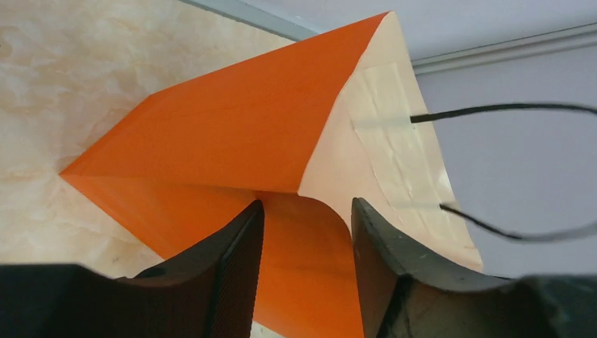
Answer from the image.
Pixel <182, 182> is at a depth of 17 cm.
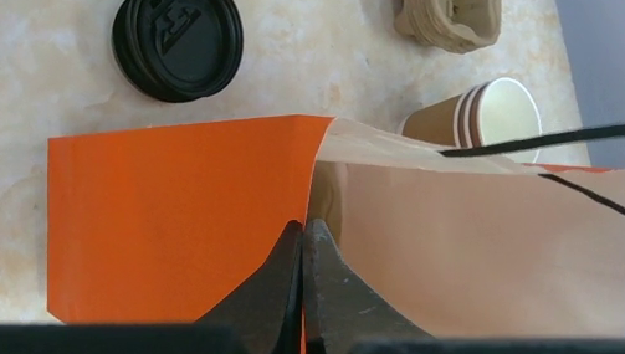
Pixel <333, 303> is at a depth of 9 cm.
